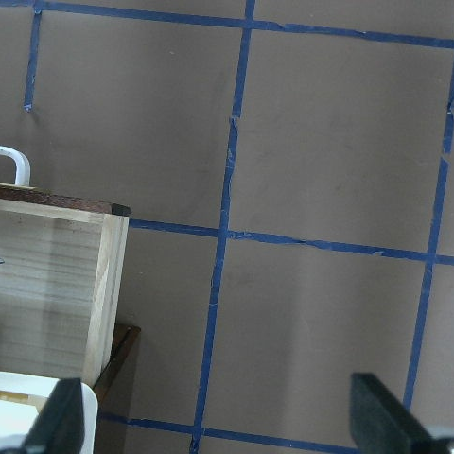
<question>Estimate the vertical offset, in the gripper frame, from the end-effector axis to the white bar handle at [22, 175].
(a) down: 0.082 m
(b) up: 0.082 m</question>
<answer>b</answer>
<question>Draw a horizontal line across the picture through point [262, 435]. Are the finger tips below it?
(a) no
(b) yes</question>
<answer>a</answer>
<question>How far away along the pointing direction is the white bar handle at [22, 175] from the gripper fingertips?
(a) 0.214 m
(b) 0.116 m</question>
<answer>a</answer>
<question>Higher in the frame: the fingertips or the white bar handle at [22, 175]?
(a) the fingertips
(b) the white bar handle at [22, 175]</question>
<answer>b</answer>
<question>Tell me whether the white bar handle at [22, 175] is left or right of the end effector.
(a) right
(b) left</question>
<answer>b</answer>
